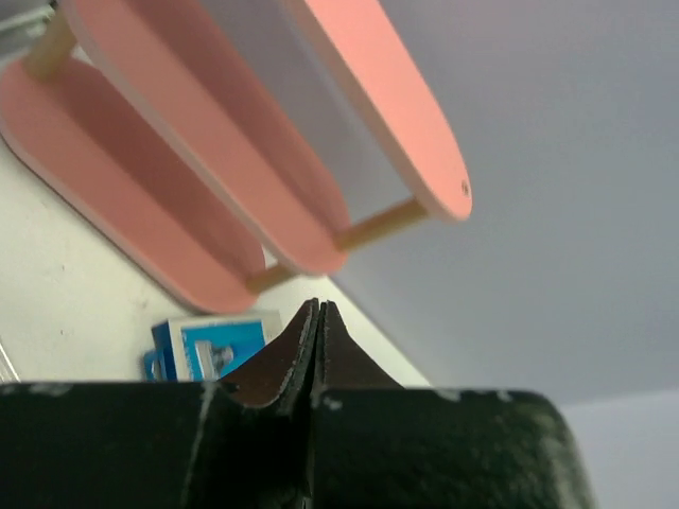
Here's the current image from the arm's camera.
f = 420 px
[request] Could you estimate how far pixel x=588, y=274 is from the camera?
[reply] 67.4 centimeters
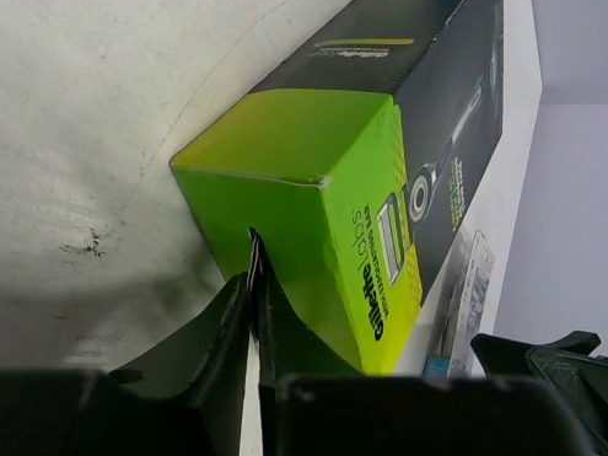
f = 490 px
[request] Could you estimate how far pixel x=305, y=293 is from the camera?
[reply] 14.9 centimeters
